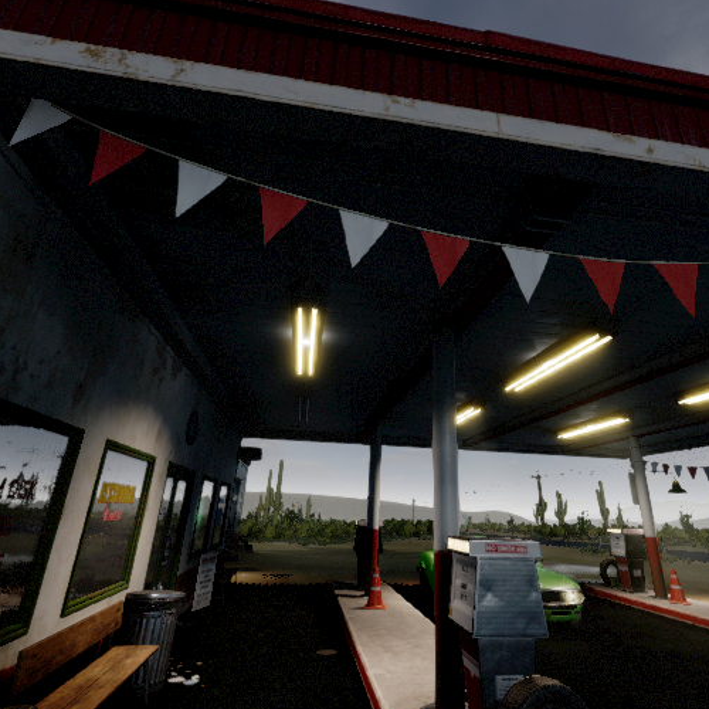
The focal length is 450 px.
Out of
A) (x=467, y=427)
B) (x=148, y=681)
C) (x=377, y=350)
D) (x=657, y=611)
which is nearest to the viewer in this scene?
(x=148, y=681)

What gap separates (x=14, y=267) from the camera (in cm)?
317

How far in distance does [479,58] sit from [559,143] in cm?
75

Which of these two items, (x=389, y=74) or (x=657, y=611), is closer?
(x=389, y=74)

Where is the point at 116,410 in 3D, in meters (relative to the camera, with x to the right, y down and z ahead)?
(-2.53, 0.58, 5.12)

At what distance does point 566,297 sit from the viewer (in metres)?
5.08

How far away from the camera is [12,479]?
3.57 metres

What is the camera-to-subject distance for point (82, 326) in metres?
4.17

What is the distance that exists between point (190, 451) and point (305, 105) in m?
7.34

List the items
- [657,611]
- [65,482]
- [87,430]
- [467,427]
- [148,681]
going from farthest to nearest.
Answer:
[467,427] → [657,611] → [148,681] → [87,430] → [65,482]

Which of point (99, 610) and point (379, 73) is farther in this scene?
point (99, 610)

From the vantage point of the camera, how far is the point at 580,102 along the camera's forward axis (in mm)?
2770

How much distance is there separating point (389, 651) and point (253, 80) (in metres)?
6.89

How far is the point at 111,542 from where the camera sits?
5.57 meters

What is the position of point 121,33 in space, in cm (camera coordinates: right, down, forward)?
(-130, -180, 251)

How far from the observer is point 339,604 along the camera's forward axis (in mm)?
9636

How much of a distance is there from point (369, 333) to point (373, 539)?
611cm

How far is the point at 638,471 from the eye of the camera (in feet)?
39.5

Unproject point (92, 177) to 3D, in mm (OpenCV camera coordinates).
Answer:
(-1468, -1004, 2599)

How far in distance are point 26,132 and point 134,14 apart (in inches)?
36.0

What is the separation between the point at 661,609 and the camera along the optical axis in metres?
10.3

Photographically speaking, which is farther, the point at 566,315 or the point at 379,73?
the point at 566,315

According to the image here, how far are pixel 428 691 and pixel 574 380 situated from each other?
5529 millimetres
